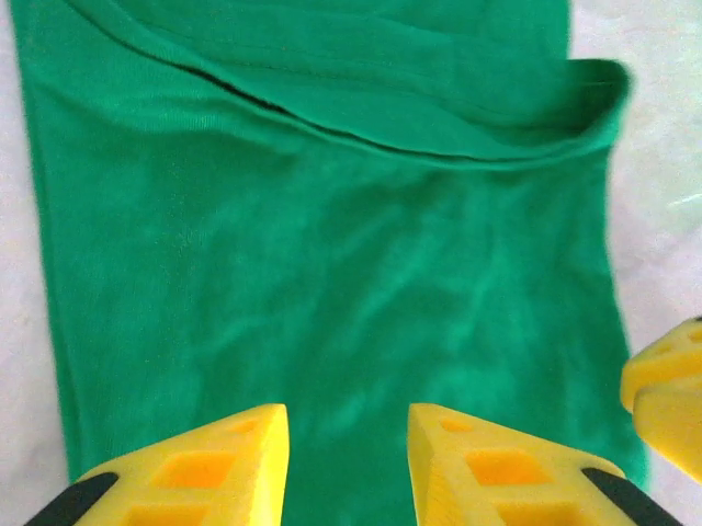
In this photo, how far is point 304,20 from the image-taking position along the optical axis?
15.5 cm

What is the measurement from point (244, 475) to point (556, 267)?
176mm

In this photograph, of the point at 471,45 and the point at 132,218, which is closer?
the point at 132,218

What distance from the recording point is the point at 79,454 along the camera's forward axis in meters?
0.11

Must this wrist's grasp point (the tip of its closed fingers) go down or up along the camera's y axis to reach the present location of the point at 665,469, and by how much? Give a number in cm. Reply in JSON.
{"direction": "down", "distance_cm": 7.4}

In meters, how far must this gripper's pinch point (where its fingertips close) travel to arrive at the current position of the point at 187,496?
0.04

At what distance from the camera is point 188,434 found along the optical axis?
0.249 feet

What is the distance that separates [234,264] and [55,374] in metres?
0.06

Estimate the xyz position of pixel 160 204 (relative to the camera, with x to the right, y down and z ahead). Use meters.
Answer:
(-0.055, -0.018, 0.127)

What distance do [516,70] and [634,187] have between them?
4.34 inches

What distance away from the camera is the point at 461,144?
0.17 m

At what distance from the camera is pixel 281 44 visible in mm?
151

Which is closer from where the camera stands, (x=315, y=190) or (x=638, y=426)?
(x=638, y=426)

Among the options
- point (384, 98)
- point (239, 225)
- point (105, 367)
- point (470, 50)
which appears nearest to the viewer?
point (105, 367)

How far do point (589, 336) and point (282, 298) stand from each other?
14.3 cm

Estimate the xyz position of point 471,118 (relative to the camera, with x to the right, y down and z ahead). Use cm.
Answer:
(5.5, -6.3, 18.6)

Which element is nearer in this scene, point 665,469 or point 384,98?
point 384,98

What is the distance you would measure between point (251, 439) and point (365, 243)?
3.77 inches

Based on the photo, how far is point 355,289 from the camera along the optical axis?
0.510 ft

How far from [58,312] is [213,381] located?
0.05 m

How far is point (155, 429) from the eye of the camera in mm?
121

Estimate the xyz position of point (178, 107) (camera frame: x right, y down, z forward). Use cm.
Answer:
(-5.1, -4.8, 13.1)

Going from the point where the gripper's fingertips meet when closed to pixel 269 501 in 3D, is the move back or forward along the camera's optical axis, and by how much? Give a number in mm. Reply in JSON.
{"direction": "back", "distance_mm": 19}

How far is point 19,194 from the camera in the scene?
0.11 m

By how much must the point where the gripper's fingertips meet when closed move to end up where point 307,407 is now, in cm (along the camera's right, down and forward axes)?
(-1.3, 1.2, 4.9)

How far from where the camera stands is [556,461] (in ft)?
0.21

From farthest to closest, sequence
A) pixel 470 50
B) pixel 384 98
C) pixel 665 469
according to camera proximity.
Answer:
pixel 665 469, pixel 470 50, pixel 384 98
